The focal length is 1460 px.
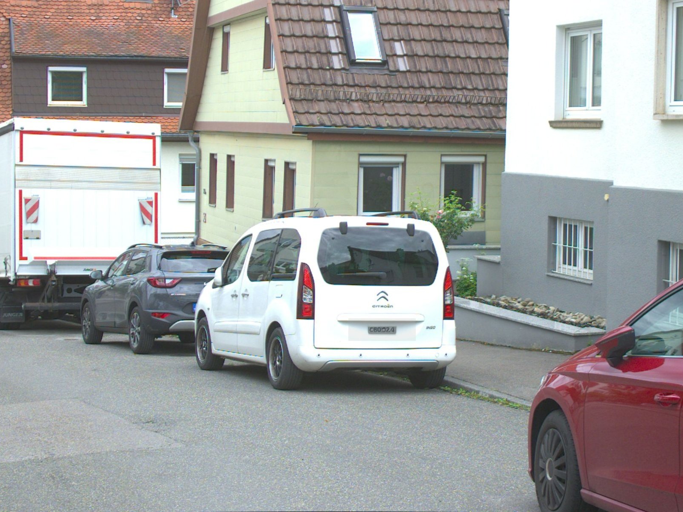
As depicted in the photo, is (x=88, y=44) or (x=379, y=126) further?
(x=88, y=44)

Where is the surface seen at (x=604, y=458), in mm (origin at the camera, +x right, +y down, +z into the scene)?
(1258, 962, 7008)

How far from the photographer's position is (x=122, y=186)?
24879mm

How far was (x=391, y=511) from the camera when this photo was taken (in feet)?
26.8

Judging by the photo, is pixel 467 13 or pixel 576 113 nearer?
pixel 576 113

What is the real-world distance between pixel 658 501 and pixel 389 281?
7.93 m

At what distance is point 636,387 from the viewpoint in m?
6.69

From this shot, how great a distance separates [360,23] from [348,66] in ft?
3.30

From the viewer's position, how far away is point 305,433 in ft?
37.6

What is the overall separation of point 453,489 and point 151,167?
55.3ft

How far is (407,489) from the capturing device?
890 cm

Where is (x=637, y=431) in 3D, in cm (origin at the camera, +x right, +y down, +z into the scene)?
(136, 80, 674)

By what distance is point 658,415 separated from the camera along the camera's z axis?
6474 mm

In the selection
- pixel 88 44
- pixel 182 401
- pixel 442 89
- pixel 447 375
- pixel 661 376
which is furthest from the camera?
pixel 88 44

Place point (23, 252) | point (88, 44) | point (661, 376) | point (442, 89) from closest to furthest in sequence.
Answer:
1. point (661, 376)
2. point (23, 252)
3. point (442, 89)
4. point (88, 44)

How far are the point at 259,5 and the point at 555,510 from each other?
71.0 ft

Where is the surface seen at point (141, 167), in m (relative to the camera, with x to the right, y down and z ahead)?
(-3.42, -1.50, 25.05)

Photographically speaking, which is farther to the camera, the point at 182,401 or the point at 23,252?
the point at 23,252

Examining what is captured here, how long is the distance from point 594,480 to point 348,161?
18007 millimetres

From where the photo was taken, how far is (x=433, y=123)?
25.2 m

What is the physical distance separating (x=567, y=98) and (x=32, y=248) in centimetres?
925

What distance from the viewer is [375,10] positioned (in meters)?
26.2

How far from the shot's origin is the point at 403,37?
26238 millimetres
